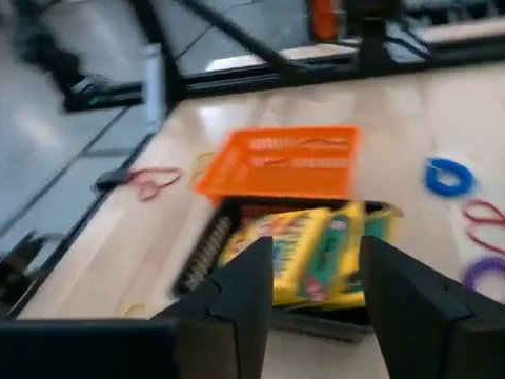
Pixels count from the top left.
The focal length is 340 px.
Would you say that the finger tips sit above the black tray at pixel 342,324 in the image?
yes

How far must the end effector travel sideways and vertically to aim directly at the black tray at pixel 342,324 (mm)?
26 right / 95 down

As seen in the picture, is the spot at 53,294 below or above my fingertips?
below

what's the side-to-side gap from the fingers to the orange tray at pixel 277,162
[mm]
18 left

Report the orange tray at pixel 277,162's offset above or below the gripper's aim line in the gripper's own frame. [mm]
59 down

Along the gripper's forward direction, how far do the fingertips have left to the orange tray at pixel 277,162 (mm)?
306

